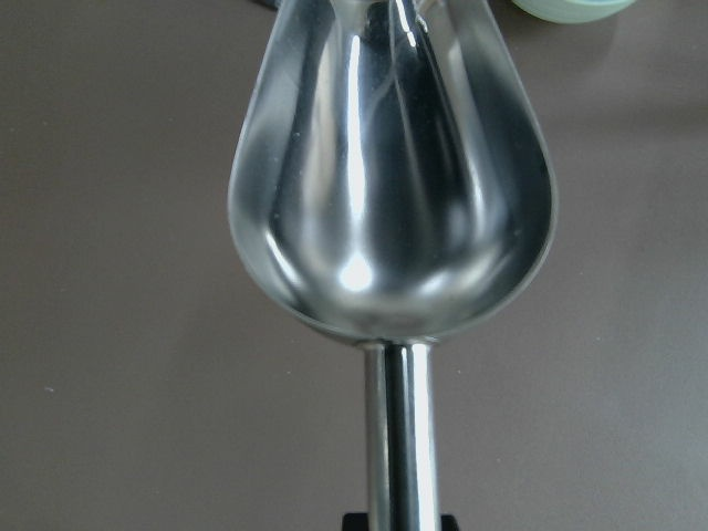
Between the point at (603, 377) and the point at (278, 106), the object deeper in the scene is the point at (603, 377).
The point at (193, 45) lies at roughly 14.9 inches from the camera.
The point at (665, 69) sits 15.3 inches from the camera.
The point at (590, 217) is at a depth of 14.5 inches.
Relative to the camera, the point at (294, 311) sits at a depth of 5.3 inches.
